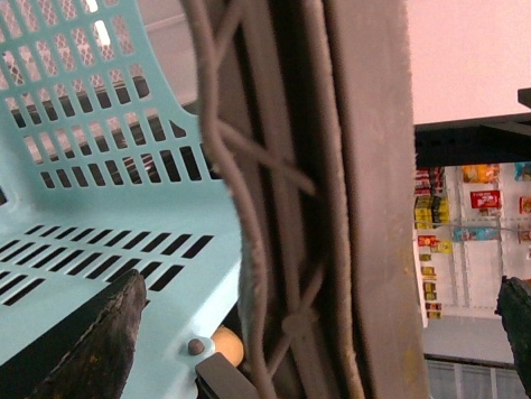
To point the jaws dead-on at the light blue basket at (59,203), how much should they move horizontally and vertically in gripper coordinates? left 6.8 inches, down 3.9 inches
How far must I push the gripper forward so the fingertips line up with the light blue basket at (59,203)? roughly 8.0 inches
